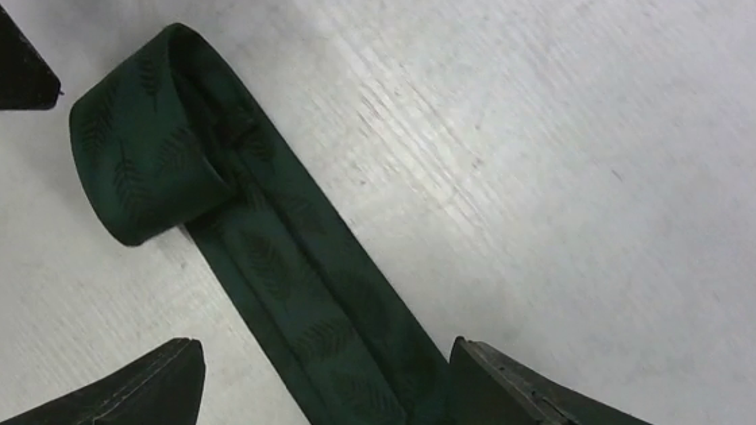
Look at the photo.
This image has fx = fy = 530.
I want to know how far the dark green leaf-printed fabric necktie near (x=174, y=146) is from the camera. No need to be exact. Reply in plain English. The camera is 21 centimeters from the dark green leaf-printed fabric necktie near (x=174, y=146).
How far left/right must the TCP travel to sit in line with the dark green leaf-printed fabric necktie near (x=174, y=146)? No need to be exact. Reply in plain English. My estimate is 6 centimeters left.
